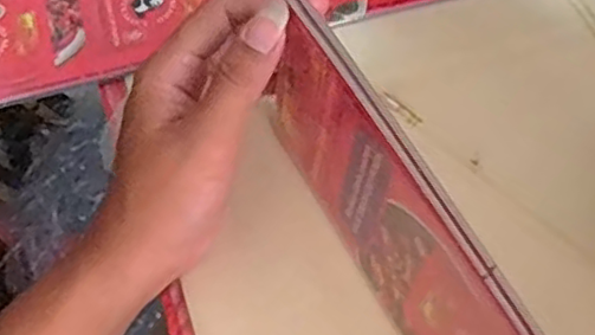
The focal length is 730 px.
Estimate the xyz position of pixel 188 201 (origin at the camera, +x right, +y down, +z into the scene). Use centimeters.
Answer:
(-5.0, 1.6, 33.5)

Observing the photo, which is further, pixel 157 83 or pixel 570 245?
pixel 570 245

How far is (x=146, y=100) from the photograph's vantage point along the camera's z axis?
1.121 ft

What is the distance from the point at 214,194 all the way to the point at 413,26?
189 millimetres

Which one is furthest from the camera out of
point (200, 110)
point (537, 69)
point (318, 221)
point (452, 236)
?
point (537, 69)

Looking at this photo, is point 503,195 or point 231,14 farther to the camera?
point 503,195

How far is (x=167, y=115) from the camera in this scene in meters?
0.337

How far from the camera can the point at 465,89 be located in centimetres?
43.6

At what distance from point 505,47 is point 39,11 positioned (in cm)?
29.3

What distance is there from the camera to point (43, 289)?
1.125 ft

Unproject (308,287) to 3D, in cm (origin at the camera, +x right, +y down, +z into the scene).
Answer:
(0.5, 6.1, 38.1)

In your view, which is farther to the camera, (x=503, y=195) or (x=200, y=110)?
(x=503, y=195)

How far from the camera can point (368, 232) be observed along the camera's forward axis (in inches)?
13.84

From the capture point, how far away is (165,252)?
34.3cm

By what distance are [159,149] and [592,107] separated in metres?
0.254

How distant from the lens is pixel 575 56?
1.461ft

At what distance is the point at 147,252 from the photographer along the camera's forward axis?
1.117 feet

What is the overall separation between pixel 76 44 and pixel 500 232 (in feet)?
0.896

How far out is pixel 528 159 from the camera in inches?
16.39

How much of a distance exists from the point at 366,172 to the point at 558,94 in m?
0.166

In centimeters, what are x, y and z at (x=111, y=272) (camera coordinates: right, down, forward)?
(-8.6, 4.9, 34.0)

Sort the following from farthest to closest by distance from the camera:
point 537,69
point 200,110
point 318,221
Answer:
1. point 537,69
2. point 318,221
3. point 200,110

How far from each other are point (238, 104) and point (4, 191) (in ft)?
3.503
